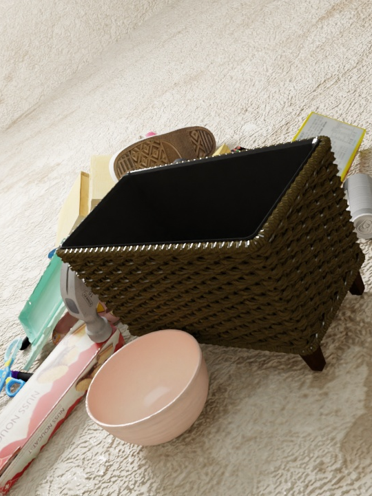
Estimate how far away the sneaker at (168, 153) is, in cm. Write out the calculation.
Edges: (110, 164), (214, 137)
Actual size across the view ≈ 21.9 cm
Size in pixels = √((214 - 110)² + (164 - 137)²) = 107 px
Focal length ≈ 630 px
Depth = focal length × actual size / size in pixels = 630 × 21.9 / 107 = 128.9 cm
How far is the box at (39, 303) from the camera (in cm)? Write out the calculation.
Edges: (53, 252), (19, 369)
Actual size across the view ≈ 19.5 cm
Size in pixels = √((53 - 19)² + (369 - 252)²) = 122 px
Depth = focal length × actual size / size in pixels = 630 × 19.5 / 122 = 100.7 cm
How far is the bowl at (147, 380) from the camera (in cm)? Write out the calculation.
Edges: (88, 388), (208, 387)
Actual size across the view ≈ 14.2 cm
Size in pixels = √((208 - 88)² + (388 - 387)²) = 120 px
Depth = focal length × actual size / size in pixels = 630 × 14.2 / 120 = 74.5 cm
